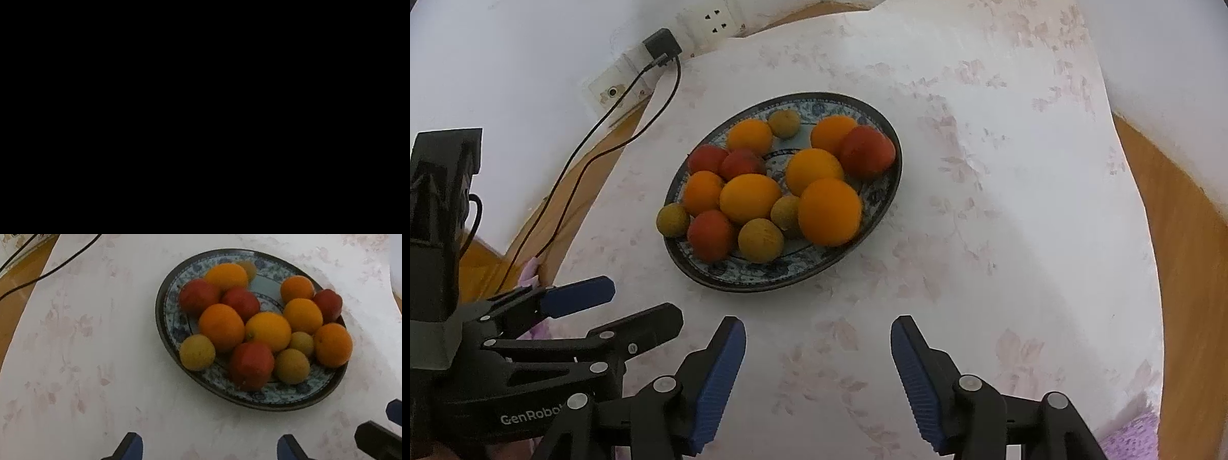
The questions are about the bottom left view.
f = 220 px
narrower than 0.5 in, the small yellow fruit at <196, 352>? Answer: no
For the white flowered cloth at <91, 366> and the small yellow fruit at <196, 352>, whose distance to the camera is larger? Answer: the white flowered cloth
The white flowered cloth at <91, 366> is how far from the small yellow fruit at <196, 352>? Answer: 3.5 in
